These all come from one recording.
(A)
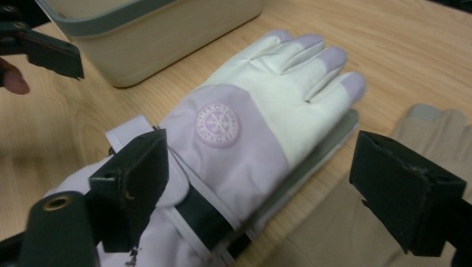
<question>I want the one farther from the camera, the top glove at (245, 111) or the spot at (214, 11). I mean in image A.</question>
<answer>the spot at (214, 11)</answer>
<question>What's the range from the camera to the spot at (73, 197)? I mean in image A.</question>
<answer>61 millimetres</answer>
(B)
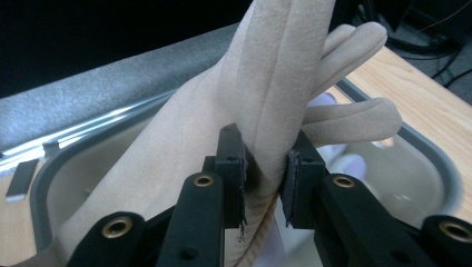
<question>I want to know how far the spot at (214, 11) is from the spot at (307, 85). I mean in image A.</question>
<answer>186 millimetres</answer>
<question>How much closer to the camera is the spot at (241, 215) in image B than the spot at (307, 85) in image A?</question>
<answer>90 millimetres</answer>
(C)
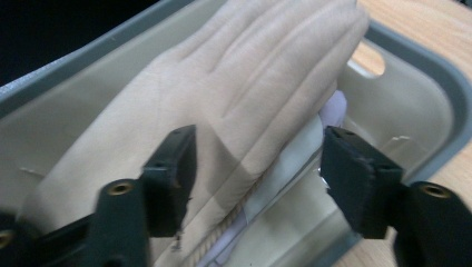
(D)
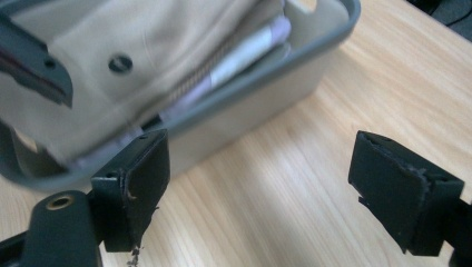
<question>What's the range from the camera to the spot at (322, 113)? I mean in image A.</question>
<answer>161 millimetres</answer>
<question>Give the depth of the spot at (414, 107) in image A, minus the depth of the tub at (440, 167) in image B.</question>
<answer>52 millimetres</answer>
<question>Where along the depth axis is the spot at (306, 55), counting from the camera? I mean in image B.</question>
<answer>75 millimetres</answer>
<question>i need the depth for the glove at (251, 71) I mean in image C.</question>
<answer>125 millimetres</answer>
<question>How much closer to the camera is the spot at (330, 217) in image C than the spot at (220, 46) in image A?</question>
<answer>146 millimetres</answer>
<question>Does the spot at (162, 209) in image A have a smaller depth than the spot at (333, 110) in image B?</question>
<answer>nope</answer>
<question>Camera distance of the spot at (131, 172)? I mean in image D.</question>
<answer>66 millimetres</answer>
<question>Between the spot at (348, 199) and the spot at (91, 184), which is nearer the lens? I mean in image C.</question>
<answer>the spot at (348, 199)</answer>
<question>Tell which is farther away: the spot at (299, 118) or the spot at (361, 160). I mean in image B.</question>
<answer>the spot at (361, 160)</answer>
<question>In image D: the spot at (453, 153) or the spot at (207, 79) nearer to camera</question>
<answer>the spot at (207, 79)</answer>
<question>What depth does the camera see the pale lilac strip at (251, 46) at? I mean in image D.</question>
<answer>199 millimetres</answer>
